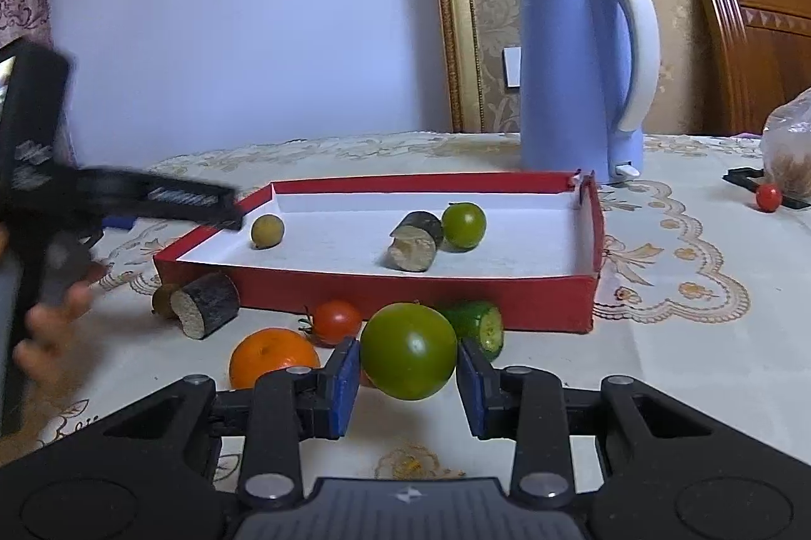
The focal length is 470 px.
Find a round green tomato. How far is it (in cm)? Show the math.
Position in the image: (407, 343)
Endpoints: (408, 303), (408, 399)
Span in the image = 399 - 303 = 96 px
Actual span ≈ 2.9 cm
Depth = focal length · actual span / span in the image = 470 · 2.9 / 96 = 14.2 cm
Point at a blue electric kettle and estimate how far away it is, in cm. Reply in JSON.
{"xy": [588, 24], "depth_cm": 41.8}
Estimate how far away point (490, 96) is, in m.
1.002
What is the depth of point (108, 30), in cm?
109.1
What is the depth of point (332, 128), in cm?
115.3
